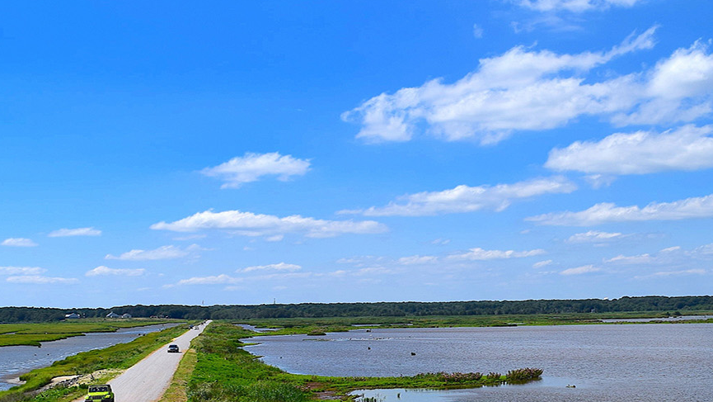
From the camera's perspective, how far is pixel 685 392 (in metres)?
67.3

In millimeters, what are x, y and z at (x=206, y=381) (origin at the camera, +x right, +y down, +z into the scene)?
(-12203, 14939, 63699)

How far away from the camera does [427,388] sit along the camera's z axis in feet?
245

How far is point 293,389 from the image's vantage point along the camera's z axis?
209ft

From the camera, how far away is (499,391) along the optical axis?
233 feet

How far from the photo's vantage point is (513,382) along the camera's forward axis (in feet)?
255

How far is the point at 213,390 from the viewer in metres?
56.8

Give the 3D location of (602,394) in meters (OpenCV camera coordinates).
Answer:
(21.44, 17.02, 67.54)

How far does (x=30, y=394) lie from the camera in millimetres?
64201

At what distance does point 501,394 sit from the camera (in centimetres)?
6930

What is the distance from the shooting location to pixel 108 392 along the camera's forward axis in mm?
52680
